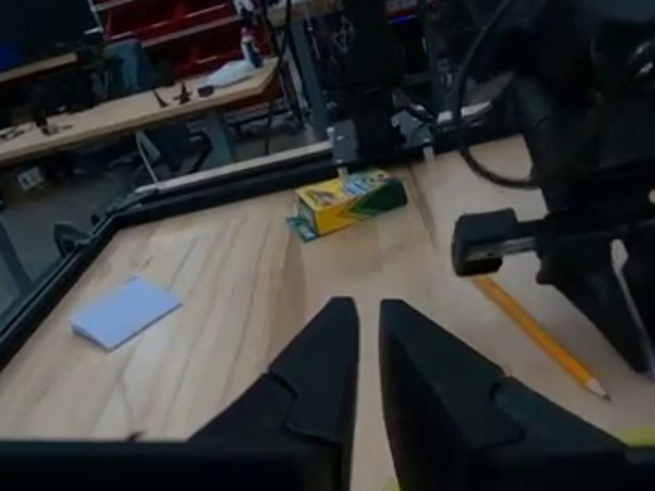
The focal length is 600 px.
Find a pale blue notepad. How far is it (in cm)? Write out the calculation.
Pixel: (116, 317)
Edges: (86, 336), (160, 289)
Size in the image = sqrt((160 - 86)^2 + (336 - 289)^2) = 88 px
True size ≈ 8.2 cm
Distance = focal length * true size / size in the image = 600 * 8.2 / 88 = 55.9 cm
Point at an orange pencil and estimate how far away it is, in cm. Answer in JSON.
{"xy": [565, 363], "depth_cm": 34.2}
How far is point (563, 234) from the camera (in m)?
0.333
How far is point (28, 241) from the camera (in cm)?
356.2
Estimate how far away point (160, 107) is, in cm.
237.8
